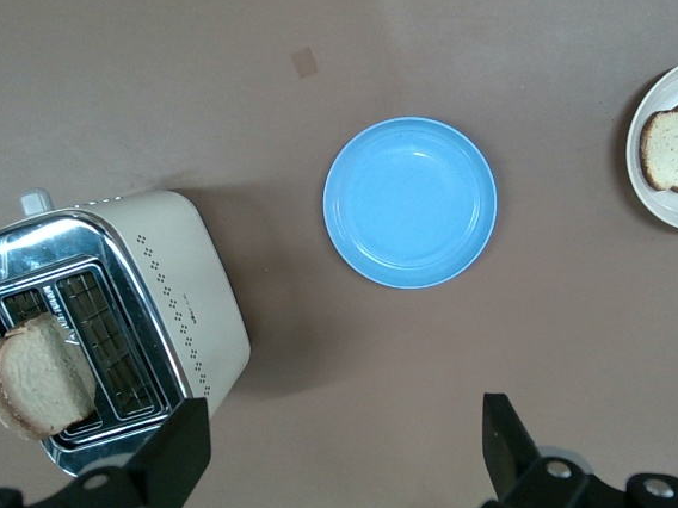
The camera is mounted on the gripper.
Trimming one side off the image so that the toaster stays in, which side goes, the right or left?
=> right
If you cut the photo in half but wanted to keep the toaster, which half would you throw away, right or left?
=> right
